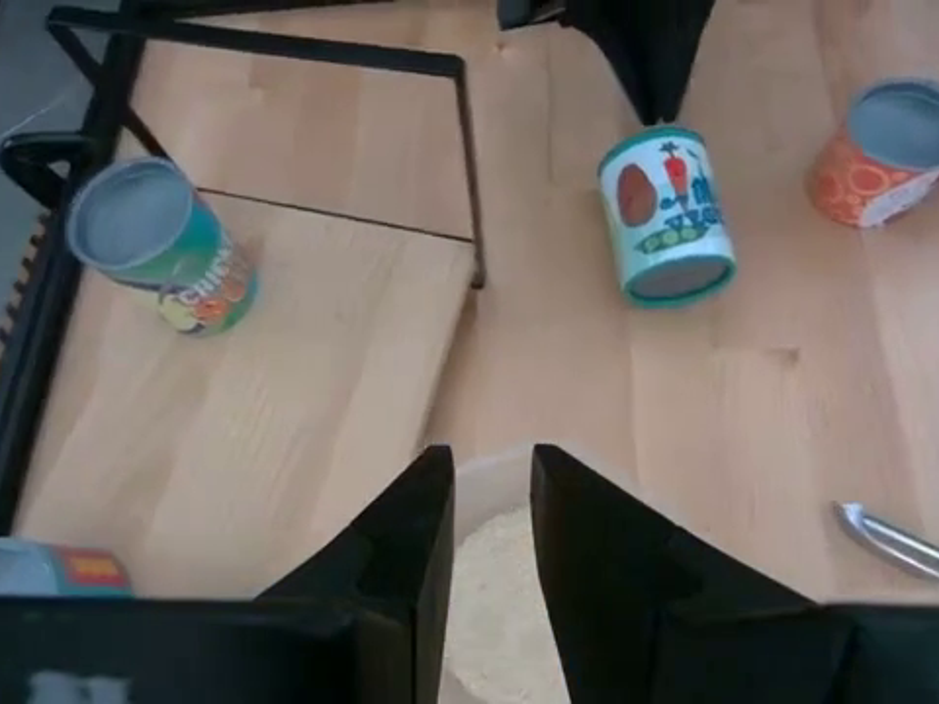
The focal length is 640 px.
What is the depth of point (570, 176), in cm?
42.8
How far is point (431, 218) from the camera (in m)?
0.432
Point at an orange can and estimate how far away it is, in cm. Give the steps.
Position in the image: (904, 137)
Edge pixels: (848, 111), (928, 191)
Apparent size = sqrt((928 - 848)**2 + (191 - 111)**2) = 113 px
Physical size ~ 6.3 cm
Depth = focal length * physical size / apparent size = 640 * 6.3 / 113 = 35.7 cm
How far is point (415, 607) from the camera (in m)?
0.058
